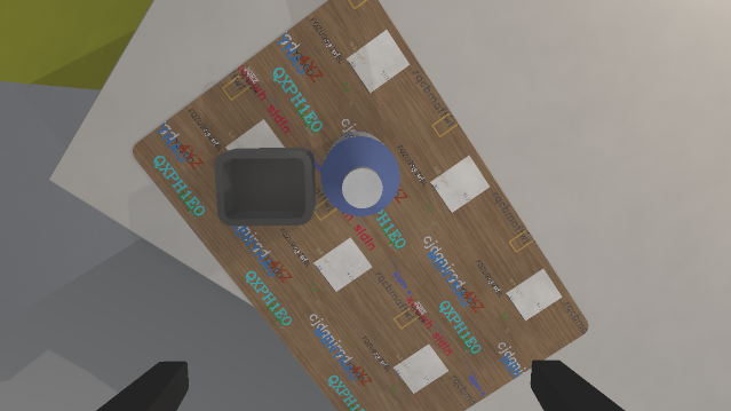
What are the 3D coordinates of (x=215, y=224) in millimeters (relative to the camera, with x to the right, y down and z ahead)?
(-176, 23, 569)

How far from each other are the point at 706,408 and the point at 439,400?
355 millimetres

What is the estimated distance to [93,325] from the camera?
836 millimetres

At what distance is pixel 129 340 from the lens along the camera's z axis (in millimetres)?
859

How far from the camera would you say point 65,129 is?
1157 mm

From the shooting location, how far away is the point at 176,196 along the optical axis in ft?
1.840

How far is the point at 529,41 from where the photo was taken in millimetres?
542

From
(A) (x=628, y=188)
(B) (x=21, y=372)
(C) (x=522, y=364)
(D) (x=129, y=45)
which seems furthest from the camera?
(B) (x=21, y=372)

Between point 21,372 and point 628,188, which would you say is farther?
point 21,372

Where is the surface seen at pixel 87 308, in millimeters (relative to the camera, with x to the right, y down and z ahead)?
(-496, 184, 865)

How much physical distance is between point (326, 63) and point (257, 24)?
8.5 centimetres

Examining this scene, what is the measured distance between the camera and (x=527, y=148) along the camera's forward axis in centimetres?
56.5

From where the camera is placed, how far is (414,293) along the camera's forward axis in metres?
0.593

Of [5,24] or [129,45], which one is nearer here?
[129,45]

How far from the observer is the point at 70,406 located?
0.670 metres

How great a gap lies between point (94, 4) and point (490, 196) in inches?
29.92

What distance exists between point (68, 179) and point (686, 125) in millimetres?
719
